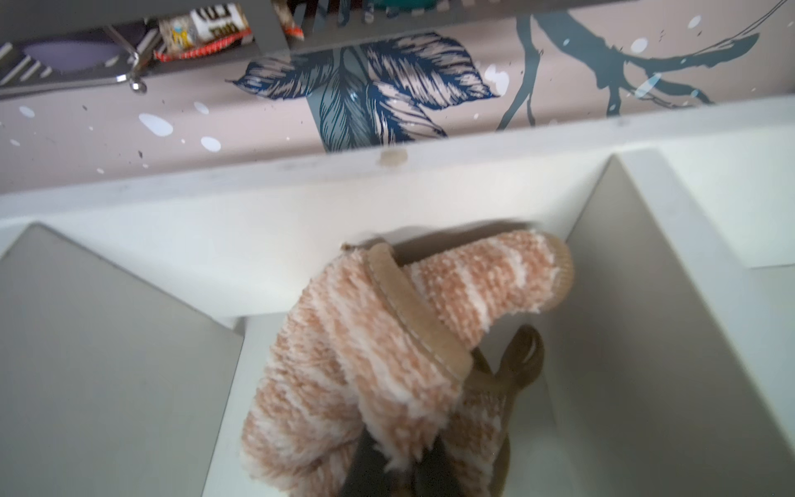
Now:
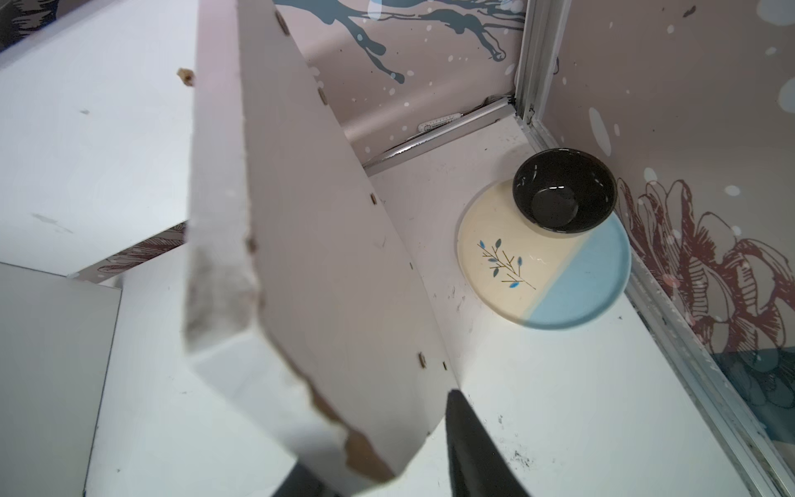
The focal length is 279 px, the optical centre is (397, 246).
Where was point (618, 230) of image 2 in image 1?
out of view
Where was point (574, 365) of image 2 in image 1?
out of view
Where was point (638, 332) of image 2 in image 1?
out of view
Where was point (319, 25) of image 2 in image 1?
[592, 90]
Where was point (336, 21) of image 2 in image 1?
[606, 92]
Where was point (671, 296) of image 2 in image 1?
out of view
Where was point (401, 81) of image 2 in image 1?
hidden
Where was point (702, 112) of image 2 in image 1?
out of view
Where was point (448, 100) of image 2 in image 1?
hidden
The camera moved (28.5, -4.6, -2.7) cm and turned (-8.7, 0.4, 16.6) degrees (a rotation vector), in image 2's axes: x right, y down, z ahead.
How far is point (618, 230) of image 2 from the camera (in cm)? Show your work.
Match in image 1: out of view, so can't triangulate
Estimated depth ≈ 35.9 cm
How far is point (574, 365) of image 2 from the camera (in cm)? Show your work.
Match in image 1: out of view, so can't triangulate
Estimated depth ≈ 32.8 cm
